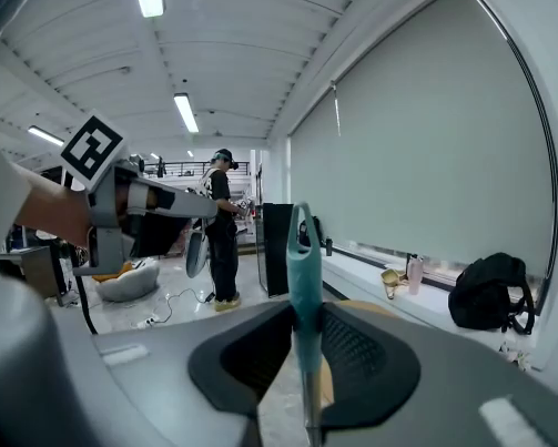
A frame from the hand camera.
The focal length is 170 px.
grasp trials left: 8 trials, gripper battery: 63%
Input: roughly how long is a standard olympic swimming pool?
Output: An Olympic swimming pool is 50 metres long.
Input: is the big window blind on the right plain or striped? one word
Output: Plain
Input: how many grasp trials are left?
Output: There are 8 trials left.
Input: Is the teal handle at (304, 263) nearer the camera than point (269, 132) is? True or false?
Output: True
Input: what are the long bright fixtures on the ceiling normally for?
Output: They're used to light up the room.
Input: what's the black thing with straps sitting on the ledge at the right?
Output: It's a black backpack.
